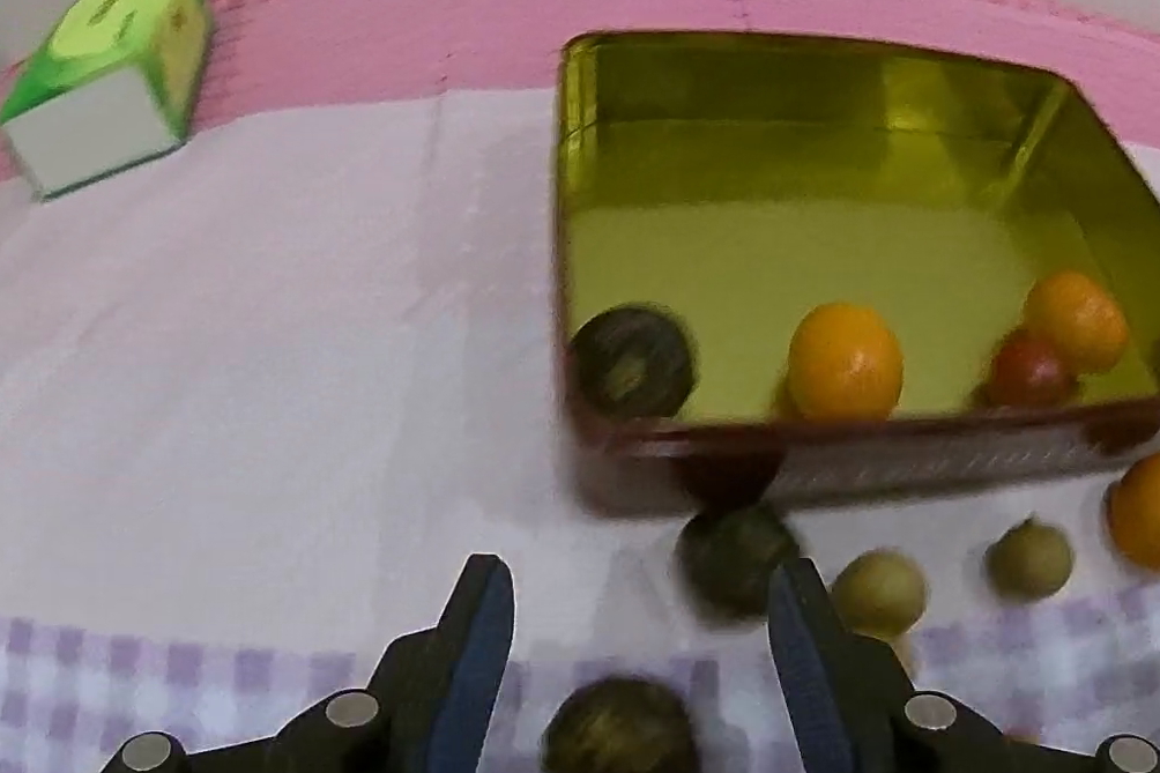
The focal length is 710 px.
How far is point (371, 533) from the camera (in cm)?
19.7
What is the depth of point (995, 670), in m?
0.181
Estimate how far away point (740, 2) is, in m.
0.358
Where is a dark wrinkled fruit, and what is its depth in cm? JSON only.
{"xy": [623, 757], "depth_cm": 14.7}
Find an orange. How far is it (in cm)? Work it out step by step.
Position in the image: (841, 355)
Endpoints: (788, 360), (903, 364)
Span in pixels = sqrt((903 - 788)^2 + (364 - 360)^2) = 115 px
Real span: about 3.5 cm
Distance from the camera = focal length * real span / span in pixels = 710 * 3.5 / 115 = 21.6 cm
